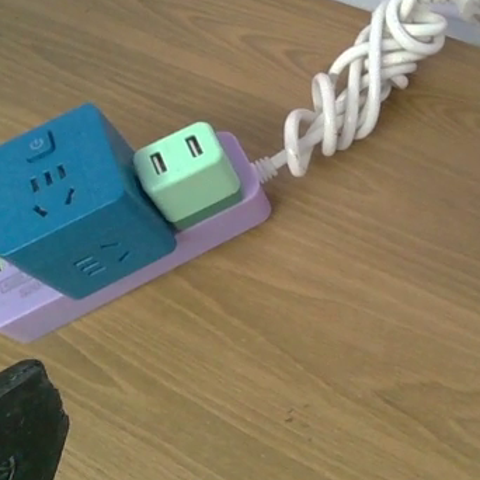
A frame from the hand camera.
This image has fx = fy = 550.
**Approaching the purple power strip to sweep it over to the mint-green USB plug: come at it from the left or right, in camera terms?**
left

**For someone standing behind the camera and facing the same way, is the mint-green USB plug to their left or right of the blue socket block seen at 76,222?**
right

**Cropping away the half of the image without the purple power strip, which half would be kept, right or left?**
left

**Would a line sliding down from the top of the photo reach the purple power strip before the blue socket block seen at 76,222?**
no

